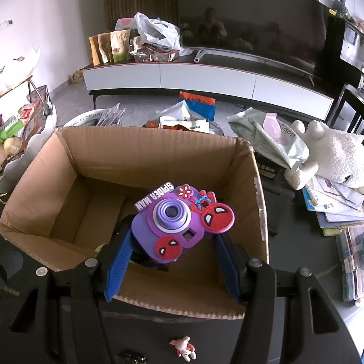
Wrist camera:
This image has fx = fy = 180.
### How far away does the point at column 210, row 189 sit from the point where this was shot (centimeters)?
Depth: 20 cm.

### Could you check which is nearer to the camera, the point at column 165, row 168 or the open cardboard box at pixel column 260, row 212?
The open cardboard box at pixel column 260, row 212 is closer to the camera.

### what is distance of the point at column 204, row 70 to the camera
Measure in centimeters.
The point at column 204, row 70 sits about 97 cm away.

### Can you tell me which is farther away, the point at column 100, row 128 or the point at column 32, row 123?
The point at column 32, row 123, I'd say.

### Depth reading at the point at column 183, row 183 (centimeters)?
Its depth is about 20 cm.

